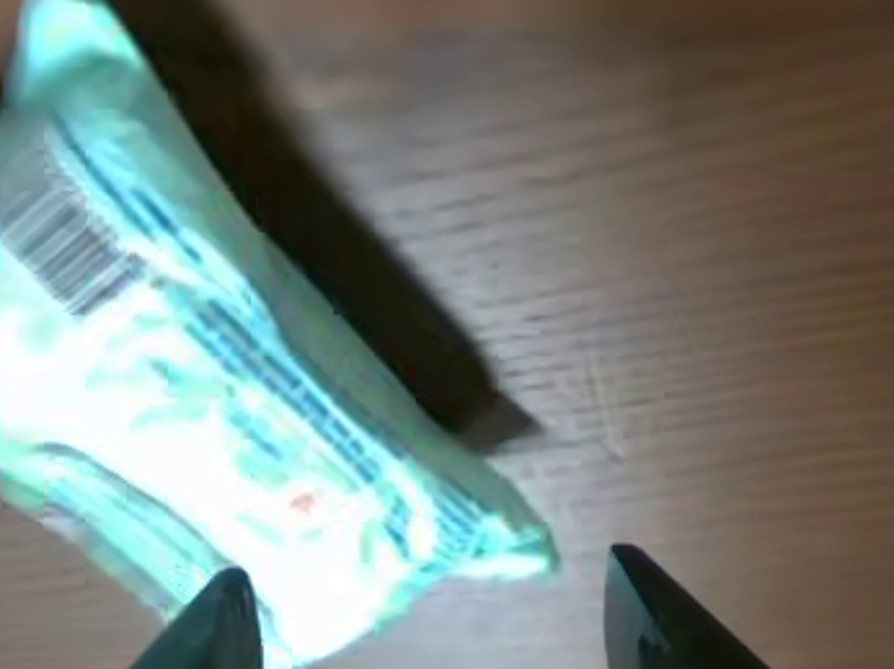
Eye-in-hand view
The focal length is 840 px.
Moving straight along its axis, the tool tip reaches the level of the packet at pixel <161, 401> after 0.042 m.
The horizontal offset in the image from the tool tip to the packet at pixel <161, 401> is 0.039 m to the left.
